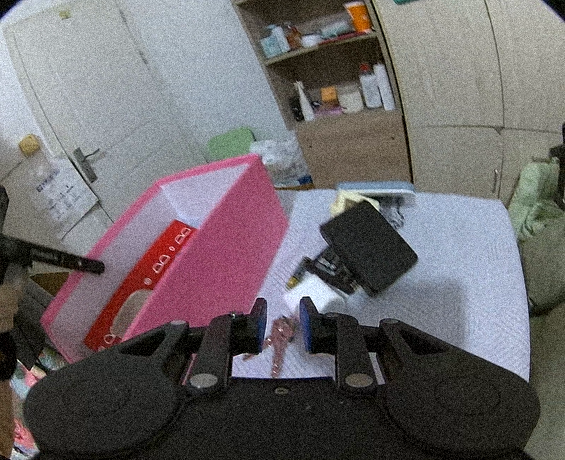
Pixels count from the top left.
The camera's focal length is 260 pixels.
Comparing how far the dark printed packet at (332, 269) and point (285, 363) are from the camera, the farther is the dark printed packet at (332, 269).
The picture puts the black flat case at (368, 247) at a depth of 23.2 centimetres.
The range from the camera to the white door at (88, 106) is 94.5 centimetres.
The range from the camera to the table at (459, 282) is 19.9 centimetres.
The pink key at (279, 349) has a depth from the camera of 21.7 centimetres.
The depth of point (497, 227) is 21.9 centimetres.
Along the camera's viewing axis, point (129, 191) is 125.1 centimetres out.
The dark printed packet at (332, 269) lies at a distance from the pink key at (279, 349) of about 9.6 centimetres.
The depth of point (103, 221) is 112.4 centimetres.
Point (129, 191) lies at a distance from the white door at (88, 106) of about 55.1 centimetres.
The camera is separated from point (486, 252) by 20.6 centimetres.
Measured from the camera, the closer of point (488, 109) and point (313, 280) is point (313, 280).
